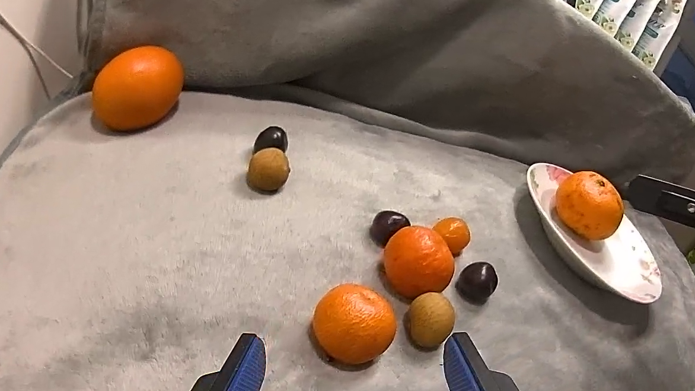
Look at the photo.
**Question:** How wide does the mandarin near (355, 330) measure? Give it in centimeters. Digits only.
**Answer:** 3.7

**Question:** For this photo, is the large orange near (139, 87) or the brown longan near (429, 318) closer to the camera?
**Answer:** brown longan

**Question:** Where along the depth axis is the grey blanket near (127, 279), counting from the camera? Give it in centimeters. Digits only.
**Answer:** 15.3

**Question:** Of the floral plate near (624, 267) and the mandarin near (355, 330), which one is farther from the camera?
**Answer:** floral plate

